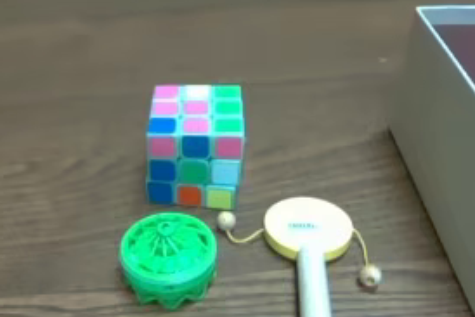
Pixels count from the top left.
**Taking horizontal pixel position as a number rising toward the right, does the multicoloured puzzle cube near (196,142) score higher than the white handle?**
no

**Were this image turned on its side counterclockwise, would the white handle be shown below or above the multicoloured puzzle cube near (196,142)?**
above

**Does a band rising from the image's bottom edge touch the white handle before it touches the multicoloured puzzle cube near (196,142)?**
yes

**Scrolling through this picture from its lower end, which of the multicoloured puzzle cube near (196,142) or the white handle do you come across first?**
the white handle

